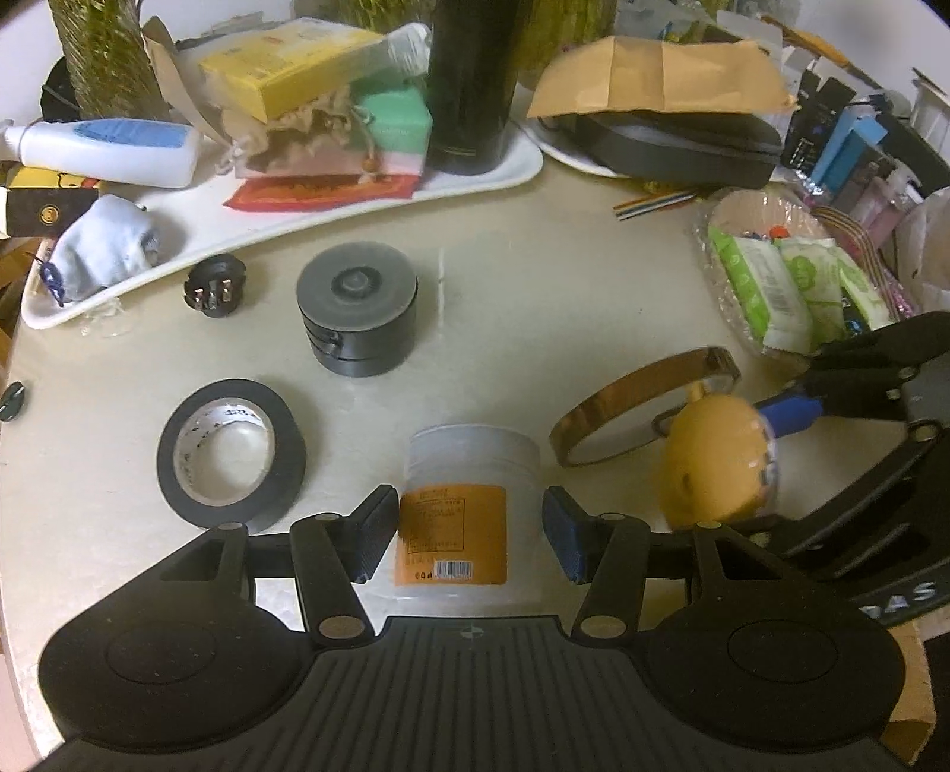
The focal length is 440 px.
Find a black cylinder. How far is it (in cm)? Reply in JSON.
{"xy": [357, 309], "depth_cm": 19.1}
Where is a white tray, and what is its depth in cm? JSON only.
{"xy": [487, 179], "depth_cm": 29.7}
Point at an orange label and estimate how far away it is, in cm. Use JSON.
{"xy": [464, 517], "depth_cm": 13.0}
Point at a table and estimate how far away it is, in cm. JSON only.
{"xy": [535, 297], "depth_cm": 25.9}
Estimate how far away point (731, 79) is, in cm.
22.1
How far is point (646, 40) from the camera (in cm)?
25.3
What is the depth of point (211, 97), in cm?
21.1
